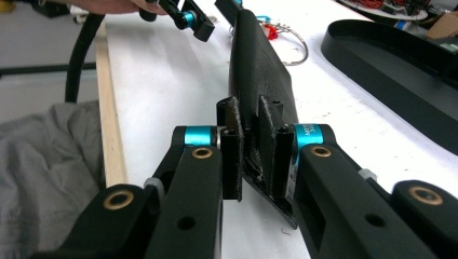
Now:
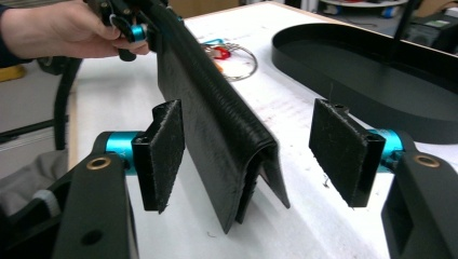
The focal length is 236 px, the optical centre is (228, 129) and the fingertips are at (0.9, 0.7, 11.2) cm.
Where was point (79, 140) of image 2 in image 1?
[117, 99]
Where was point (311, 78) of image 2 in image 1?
[369, 78]
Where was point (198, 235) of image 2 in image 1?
[270, 230]
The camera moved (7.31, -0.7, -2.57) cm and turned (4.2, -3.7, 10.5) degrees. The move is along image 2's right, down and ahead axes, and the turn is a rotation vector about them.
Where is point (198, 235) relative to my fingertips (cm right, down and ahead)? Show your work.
In image 1: (270, 230)
Lens distortion: small
Without the rotation = (270, 230) rotated by (-4.2, 3.7, -10.5) degrees = (308, 242)
Disparity in x = 308 - 198 = 110 px
Pixels from centre = 308 - 228 = 80 px
Depth = (focal length * move right - pixels from centre * move ahead) / disparity = (236 * 7.31 - 80 * (-2.57)) / 110 = (1725.16 - (-205.6)) / 110 = 1930.76 / 110 = 17.6 cm
Right of the camera = (x - centre x) * depth / focal length = (198 - 228) * 17.6 / 236 = -2.2 cm
Down from the camera = (y - centre y) * depth / focal length = (235 - 129) * 17.6 / 236 = 7.9 cm
From the fingertips = (right, down, depth) - fingertips = (-2.2, 7.9, 17.6) - (0.9, 0.7, 11.2) = (-3.1, 7.2, 6.4) cm
Between the fingers? no
